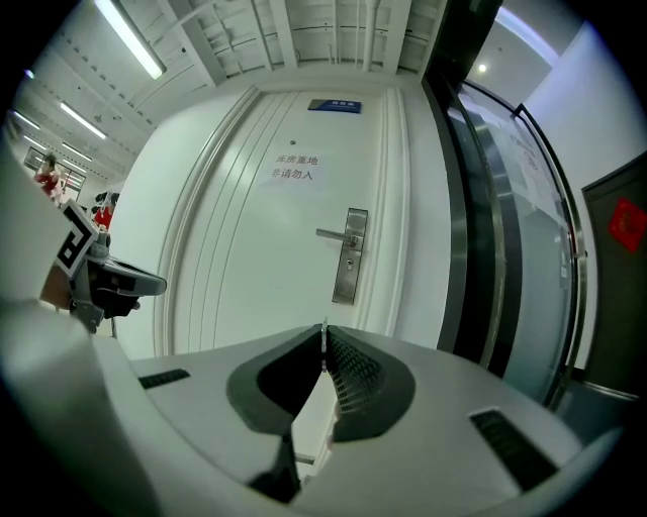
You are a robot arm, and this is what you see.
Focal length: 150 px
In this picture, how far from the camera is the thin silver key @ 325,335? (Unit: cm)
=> 9.8 cm.
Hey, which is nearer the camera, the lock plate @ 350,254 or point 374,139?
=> The lock plate @ 350,254.
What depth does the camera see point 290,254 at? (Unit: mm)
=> 535 mm.
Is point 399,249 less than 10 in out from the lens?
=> No.
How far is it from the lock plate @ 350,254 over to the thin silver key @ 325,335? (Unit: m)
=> 0.426 m.
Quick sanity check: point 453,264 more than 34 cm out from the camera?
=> Yes.
